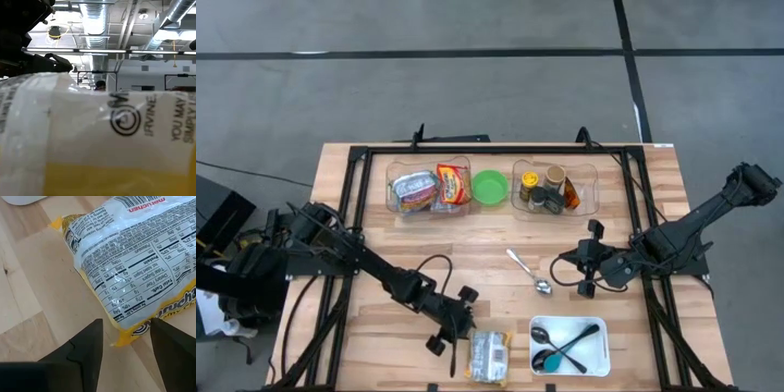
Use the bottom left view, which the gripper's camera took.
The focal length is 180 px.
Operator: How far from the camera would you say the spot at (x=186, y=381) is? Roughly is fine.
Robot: Roughly 6 cm.
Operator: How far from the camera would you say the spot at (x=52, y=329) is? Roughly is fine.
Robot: Roughly 14 cm.
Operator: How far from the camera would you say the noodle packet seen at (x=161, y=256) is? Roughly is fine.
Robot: Roughly 10 cm.
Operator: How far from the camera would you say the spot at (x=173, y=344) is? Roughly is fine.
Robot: Roughly 7 cm.
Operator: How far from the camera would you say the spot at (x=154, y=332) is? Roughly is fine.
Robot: Roughly 10 cm.
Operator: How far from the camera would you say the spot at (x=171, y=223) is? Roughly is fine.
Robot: Roughly 11 cm.
